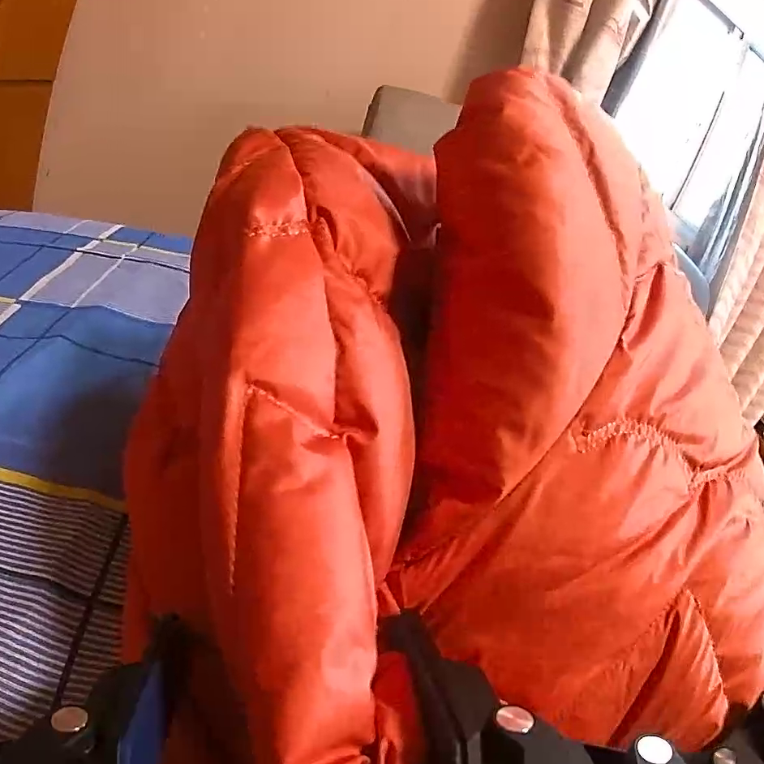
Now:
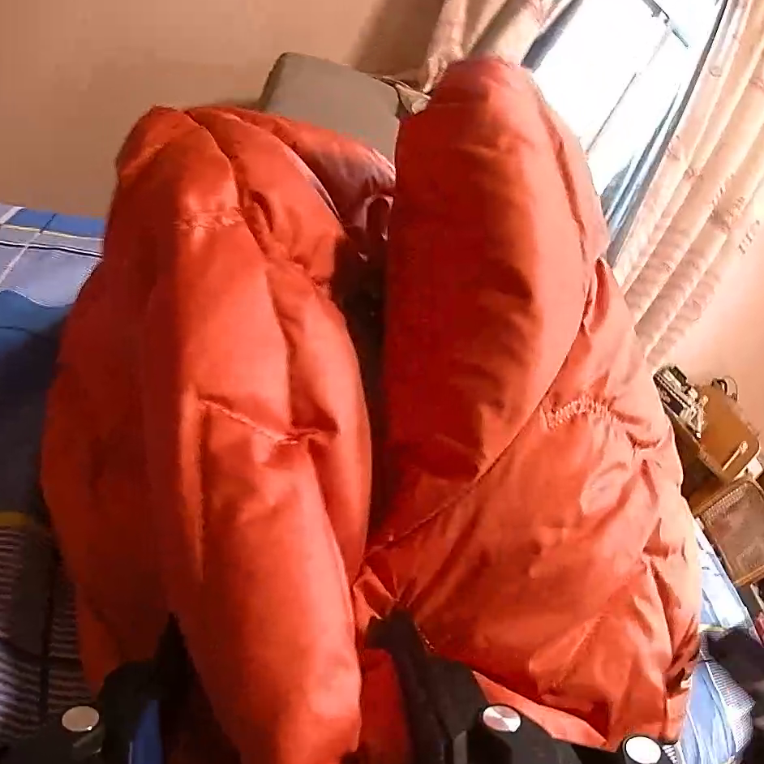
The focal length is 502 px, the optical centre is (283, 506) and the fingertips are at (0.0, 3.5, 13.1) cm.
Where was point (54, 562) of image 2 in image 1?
[117, 525]
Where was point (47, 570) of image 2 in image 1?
[110, 531]
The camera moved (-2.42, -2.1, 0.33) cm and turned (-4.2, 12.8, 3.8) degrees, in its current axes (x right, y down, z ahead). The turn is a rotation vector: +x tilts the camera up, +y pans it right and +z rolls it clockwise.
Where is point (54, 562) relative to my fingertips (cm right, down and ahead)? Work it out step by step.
Match in image 1: (117, 525)
Lens distortion: too large to triangulate
Estimated depth ≈ 16.8 cm
Right of the camera ≈ -8.3 cm
Down from the camera ≈ 2.0 cm
From the fingertips = (right, down, depth) − fingertips = (-8.3, 2.0, 16.8) − (0.0, 3.5, 13.1) = (-8.3, -1.5, 3.7) cm
Is that point where the fingertips would close? no
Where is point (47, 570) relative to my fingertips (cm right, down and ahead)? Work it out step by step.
Match in image 1: (110, 531)
Lens distortion: too large to triangulate
Estimated depth ≈ 16.5 cm
Right of the camera ≈ -8.5 cm
Down from the camera ≈ 2.3 cm
From the fingertips = (right, down, depth) − fingertips = (-8.5, 2.3, 16.5) − (0.0, 3.5, 13.1) = (-8.5, -1.2, 3.4) cm
Is that point where the fingertips would close? no
